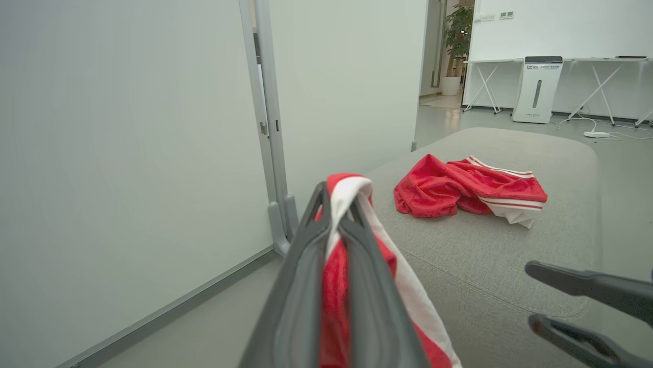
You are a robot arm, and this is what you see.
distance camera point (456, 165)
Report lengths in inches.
21.6

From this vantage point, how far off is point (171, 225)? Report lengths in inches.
23.9

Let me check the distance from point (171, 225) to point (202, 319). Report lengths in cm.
29.2

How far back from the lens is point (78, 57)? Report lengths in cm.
42.3

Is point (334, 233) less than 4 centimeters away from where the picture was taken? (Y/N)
N

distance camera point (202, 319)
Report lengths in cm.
68.3

